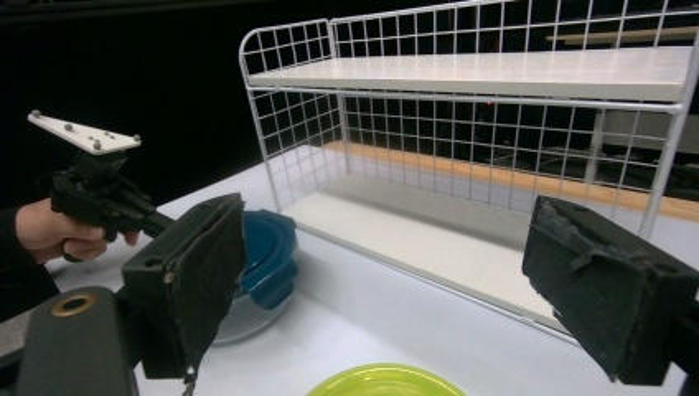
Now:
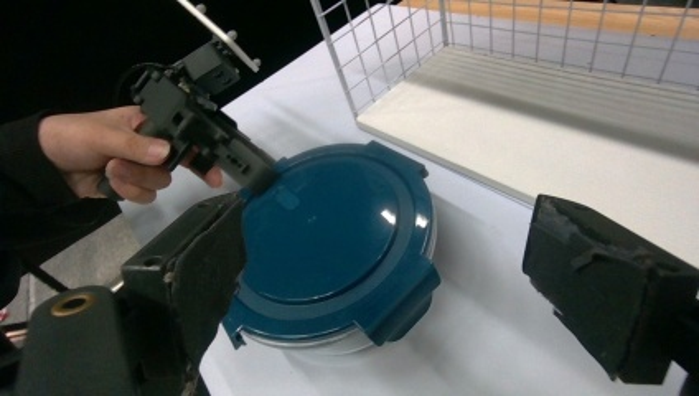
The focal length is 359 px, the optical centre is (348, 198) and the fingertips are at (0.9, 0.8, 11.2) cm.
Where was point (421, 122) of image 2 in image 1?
[326, 217]
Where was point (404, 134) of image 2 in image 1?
[313, 223]
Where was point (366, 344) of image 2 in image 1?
[251, 328]
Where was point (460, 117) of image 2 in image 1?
[354, 215]
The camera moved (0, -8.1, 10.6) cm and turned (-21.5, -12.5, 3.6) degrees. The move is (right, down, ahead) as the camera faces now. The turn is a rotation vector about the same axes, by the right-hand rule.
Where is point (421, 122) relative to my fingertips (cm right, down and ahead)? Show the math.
Match in image 1: (326, 217)
Lens distortion: small
Without the rotation = (326, 217) rotated by (21.5, 12.5, -3.6) degrees = (403, 76)
Shift in y = 76 - 122 = -46 px
Pixels from centre = 76 - 198 = -122 px
Depth = (focal length · move down - pixels from centre · move ahead) / shift = (359 · (-8.1) - (-122) · 10.6) / (-46) = (-2907.9 - (-1293.2)) / (-46) = -1614.7 / (-46) = 35.1 cm
Right of the camera = (x - centre x) · depth / focal length = (421 - 348) · 35.1 / 359 = 7.1 cm
Down from the camera = (y - centre y) · depth / focal length = (122 - 198) · 35.1 / 359 = -7.4 cm
Offset = (right, down, depth) - fingertips = (7.1, -7.4, 35.1) - (0.9, 0.8, 11.2) = (6.2, -8.2, 23.9) cm
Would the fingertips close on that exact spot? no
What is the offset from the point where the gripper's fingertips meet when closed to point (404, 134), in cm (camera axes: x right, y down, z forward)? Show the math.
Match in image 1: (313, 223)
Lens distortion: small
Without the rotation = (313, 223) rotated by (21.5, 12.5, -3.6) degrees = (390, 84)
Shift in y = 84 - 134 = -50 px
Pixels from centre = 84 - 198 = -114 px
Depth = (focal length · move down - pixels from centre · move ahead) / shift = (359 · (-8.1) - (-114) · 10.6) / (-50) = (-2907.9 - (-1208.4)) / (-50) = -1699.5 / (-50) = 34.0 cm
Right of the camera = (x - centre x) · depth / focal length = (404 - 348) · 34.0 / 359 = 5.3 cm
Down from the camera = (y - centre y) · depth / focal length = (134 - 198) · 34.0 / 359 = -6.1 cm
Offset = (right, down, depth) - fingertips = (5.3, -6.1, 34.0) - (0.9, 0.8, 11.2) = (4.4, -6.9, 22.8) cm
Would the fingertips close on that exact spot? no
